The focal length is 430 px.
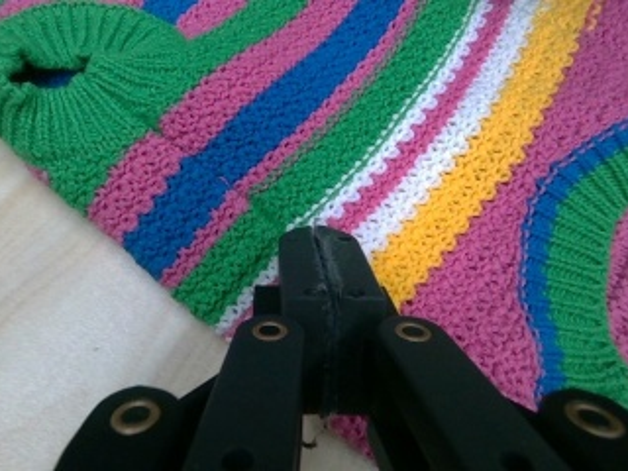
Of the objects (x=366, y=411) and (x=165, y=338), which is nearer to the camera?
(x=366, y=411)

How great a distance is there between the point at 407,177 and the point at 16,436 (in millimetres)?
116

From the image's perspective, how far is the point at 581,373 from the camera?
9.5 cm

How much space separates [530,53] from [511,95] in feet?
0.060

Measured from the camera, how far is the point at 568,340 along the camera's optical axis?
3.83 inches

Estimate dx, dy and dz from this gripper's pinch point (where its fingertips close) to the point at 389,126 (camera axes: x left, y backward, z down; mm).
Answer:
(-20, -1, -36)

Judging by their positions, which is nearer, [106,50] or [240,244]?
[240,244]

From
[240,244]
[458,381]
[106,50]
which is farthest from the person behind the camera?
[106,50]

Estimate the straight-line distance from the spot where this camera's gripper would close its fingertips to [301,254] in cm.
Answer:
2.6

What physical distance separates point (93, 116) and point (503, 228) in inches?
4.23

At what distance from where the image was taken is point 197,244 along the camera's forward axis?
97mm

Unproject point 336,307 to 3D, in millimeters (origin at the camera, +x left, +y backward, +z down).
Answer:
(-4, -76, 13)

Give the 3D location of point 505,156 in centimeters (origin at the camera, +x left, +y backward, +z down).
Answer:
(-4.9, -11.4, -2.0)

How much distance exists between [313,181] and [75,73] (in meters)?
0.076

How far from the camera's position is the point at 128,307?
0.361 feet

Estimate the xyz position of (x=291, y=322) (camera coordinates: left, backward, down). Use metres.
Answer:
(0.004, -0.071, 0.015)

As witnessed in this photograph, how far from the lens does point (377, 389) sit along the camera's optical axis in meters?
0.072

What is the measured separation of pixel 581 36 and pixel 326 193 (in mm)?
97

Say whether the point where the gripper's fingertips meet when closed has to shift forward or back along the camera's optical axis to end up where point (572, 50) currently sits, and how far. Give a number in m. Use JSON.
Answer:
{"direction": "forward", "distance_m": 0.018}

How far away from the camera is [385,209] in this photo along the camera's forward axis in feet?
0.341

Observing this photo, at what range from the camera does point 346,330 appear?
76 mm

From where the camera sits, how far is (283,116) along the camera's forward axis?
114 mm

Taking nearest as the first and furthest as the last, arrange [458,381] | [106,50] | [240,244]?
[458,381], [240,244], [106,50]

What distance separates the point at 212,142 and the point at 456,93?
69mm

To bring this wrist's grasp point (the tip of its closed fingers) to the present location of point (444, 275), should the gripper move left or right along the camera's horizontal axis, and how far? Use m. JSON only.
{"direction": "right", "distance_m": 0.030}

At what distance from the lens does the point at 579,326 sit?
0.098 metres

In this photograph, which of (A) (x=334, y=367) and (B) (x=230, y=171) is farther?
(B) (x=230, y=171)
